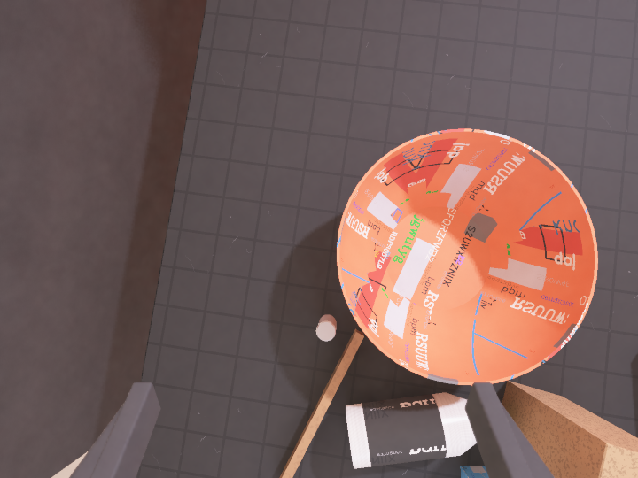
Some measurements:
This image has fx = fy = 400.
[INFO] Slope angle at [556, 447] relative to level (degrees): 90
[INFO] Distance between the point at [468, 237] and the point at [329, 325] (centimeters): 16.2
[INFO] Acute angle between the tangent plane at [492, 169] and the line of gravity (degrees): 28
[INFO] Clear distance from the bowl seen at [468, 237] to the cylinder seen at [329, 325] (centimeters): 2.6
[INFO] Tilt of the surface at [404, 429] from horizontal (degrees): 20
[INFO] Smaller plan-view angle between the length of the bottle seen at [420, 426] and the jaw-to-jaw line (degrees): 8
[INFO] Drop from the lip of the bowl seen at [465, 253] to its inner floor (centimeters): 8.4
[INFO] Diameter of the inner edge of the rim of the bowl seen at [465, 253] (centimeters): 19.0
